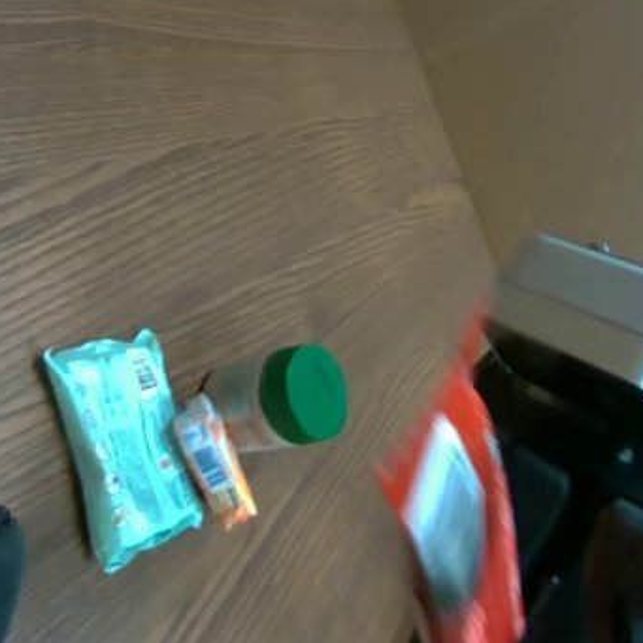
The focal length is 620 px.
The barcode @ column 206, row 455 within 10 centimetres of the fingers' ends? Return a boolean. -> False
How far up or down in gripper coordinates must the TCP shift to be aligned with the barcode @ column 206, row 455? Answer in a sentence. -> For the arm to point straight at the barcode @ column 206, row 455, its up/down shift in the end effector's frame is 16.4 centimetres down.
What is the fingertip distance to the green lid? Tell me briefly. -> 30.2 centimetres from the fingertips.
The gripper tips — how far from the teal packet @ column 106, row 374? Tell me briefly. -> 29.0 centimetres away.
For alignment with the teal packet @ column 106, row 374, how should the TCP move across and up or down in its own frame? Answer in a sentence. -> It's 11.1 centimetres to the left and 11.6 centimetres down.
